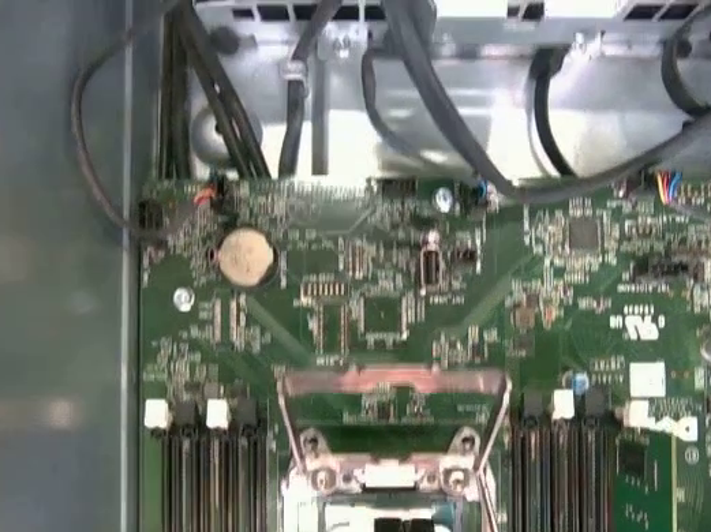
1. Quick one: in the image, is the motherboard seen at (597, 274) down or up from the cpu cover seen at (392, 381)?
Up
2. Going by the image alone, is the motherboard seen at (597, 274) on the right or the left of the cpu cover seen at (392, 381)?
Right
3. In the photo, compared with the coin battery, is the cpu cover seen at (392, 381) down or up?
Down
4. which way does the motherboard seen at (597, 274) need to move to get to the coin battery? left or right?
Left
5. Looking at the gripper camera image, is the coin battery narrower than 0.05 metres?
Yes
